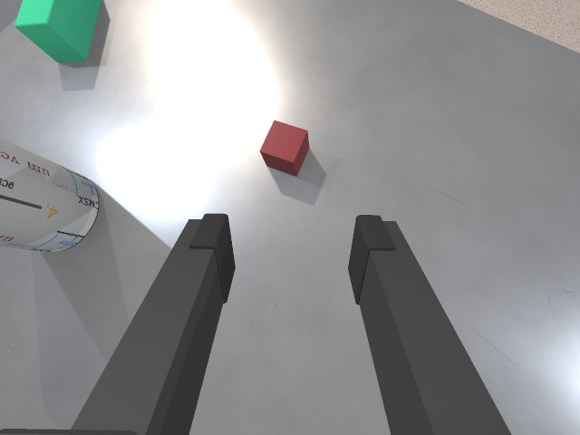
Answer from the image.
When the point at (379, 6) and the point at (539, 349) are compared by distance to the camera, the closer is the point at (539, 349).
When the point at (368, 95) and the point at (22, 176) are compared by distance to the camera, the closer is the point at (22, 176).
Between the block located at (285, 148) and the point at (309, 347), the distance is 13.3cm.
